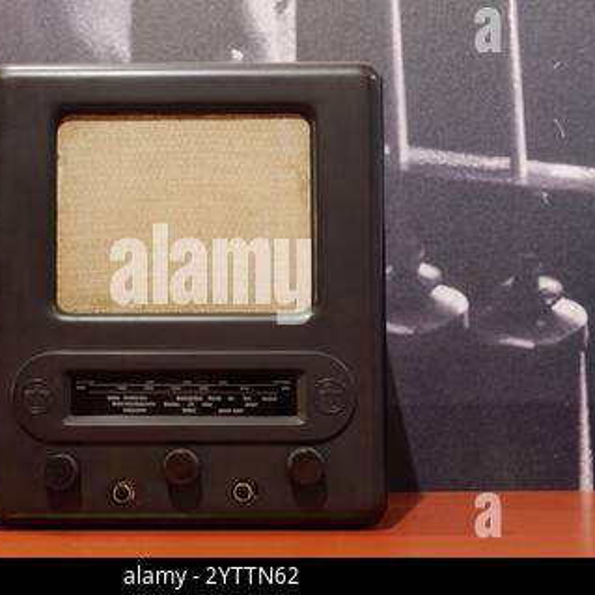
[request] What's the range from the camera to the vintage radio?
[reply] Looking through the camera, the vintage radio is about 5.0 ft away.
